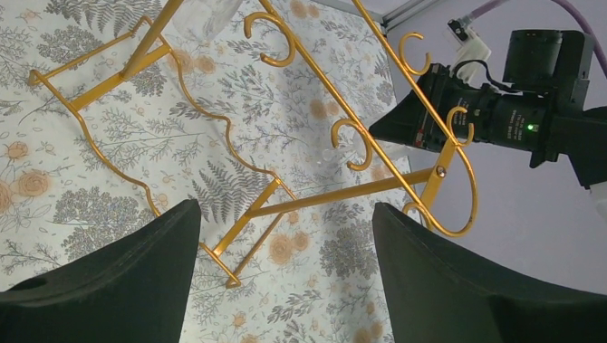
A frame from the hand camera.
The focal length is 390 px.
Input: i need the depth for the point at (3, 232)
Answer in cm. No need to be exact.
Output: 38 centimetres
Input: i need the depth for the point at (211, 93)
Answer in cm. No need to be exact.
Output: 57 centimetres
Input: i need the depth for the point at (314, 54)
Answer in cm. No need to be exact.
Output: 74 centimetres
